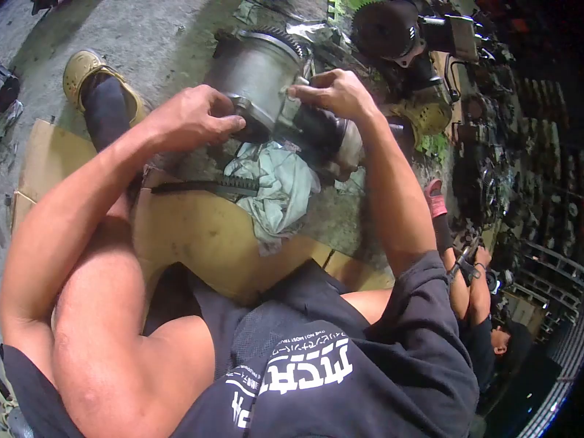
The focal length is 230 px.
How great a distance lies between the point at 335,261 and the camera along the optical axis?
584 millimetres

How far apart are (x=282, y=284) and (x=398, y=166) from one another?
37.7 cm

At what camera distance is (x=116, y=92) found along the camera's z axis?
0.842 ft

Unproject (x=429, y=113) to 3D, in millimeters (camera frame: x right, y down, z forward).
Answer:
(349, -259, 438)

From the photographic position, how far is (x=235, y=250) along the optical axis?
1.575ft

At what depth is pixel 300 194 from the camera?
1.531 ft

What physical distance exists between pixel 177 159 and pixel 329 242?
41.5 cm

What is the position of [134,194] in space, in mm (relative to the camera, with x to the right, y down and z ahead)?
(-317, -53, 373)

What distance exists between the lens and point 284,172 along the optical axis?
44.2 cm

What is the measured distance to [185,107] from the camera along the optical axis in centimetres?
19.2

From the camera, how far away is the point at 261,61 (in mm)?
280

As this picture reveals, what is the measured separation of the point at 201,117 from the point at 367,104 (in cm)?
22.8

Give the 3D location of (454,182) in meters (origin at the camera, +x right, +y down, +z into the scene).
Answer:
(0.729, -0.165, 0.798)

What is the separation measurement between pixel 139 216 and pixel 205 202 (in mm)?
147

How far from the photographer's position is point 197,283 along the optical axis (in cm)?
39.9

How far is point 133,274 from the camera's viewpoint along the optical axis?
0.618 feet

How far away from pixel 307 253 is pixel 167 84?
20.44 inches
